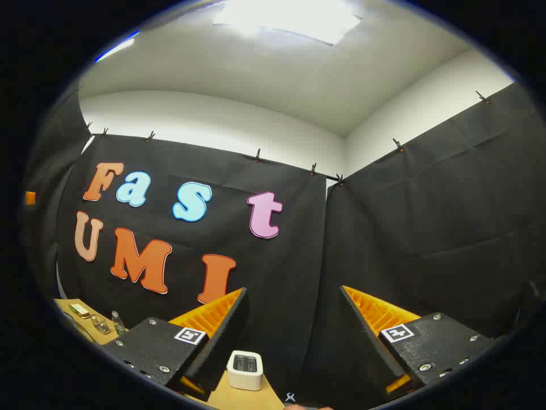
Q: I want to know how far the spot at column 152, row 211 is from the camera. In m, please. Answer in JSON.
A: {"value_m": 0.793}
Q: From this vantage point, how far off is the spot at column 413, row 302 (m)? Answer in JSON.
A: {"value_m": 0.376}
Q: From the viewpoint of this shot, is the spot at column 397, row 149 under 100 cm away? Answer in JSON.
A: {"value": true}
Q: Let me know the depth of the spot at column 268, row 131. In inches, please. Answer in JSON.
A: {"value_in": 83.4}
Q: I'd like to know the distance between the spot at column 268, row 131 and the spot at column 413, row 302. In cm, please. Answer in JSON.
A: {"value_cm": 230.0}
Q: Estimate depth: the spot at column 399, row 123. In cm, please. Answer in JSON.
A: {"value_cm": 131.3}
